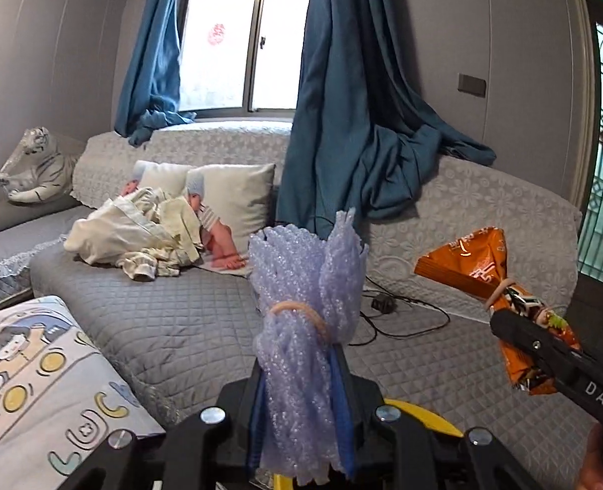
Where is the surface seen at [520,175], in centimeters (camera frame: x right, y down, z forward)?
(88.1, -31.0, 99.4)

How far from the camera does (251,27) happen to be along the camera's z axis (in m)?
1.468

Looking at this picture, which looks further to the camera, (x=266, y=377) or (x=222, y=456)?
(x=266, y=377)

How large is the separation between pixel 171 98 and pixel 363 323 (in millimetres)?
1734

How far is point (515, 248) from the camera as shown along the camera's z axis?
0.777 metres

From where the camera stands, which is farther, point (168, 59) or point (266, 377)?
point (168, 59)

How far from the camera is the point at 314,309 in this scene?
0.387ft

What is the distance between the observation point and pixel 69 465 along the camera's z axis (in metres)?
0.184

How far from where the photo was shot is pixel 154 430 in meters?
0.290

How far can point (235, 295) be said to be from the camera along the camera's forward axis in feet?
2.748

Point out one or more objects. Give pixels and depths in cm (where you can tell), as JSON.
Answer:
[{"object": "grey quilted sofa", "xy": [178, 321], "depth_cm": 67.9}, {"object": "cable", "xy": [382, 303]}, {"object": "cartoon-print sheet", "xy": [9, 391]}]

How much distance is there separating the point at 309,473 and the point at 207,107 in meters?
2.050

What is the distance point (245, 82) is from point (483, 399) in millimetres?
1811

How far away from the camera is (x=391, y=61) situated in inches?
39.05

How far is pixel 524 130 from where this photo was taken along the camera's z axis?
0.944 meters

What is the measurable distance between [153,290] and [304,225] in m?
0.510

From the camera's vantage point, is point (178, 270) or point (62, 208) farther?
point (62, 208)

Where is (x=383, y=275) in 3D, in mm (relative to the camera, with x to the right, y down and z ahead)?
(261, 93, 949)
